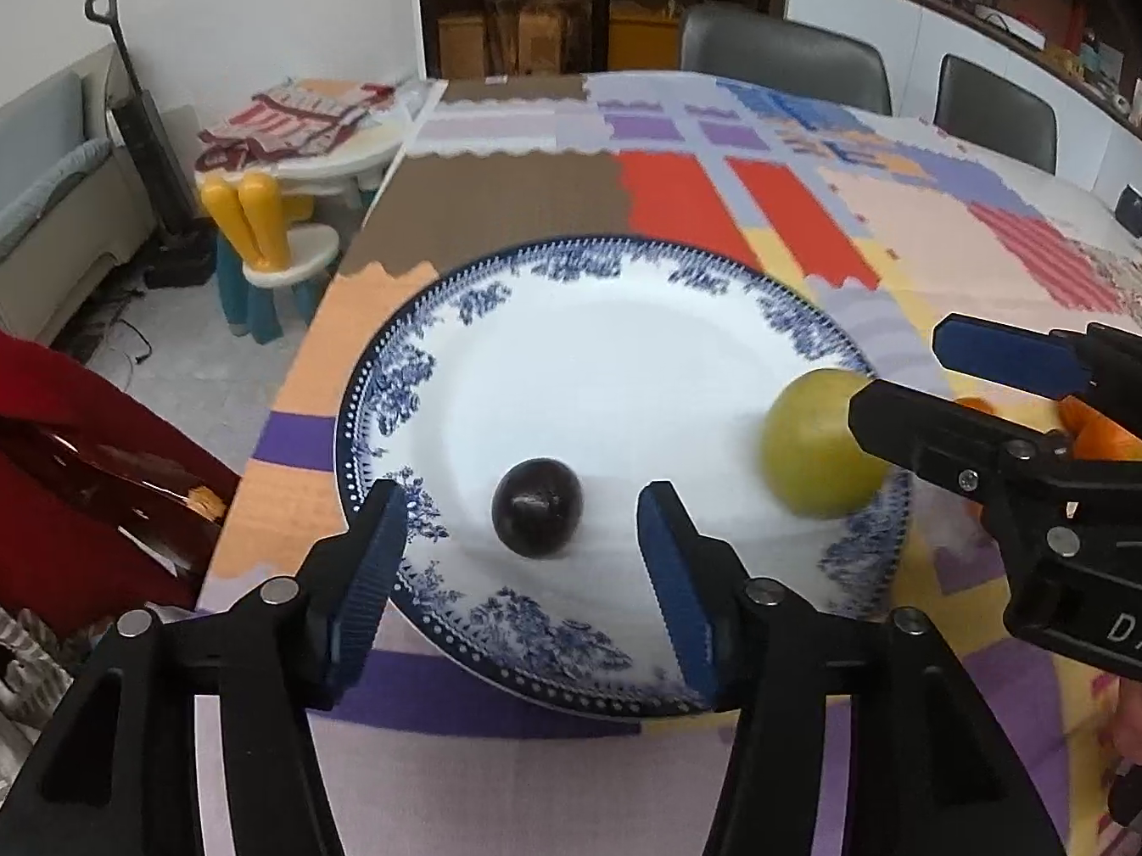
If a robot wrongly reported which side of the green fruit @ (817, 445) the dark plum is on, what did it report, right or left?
right
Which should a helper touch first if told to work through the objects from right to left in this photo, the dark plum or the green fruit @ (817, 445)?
the green fruit
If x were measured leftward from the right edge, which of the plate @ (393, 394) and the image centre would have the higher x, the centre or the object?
the object
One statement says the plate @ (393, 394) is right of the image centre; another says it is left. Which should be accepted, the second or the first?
the second
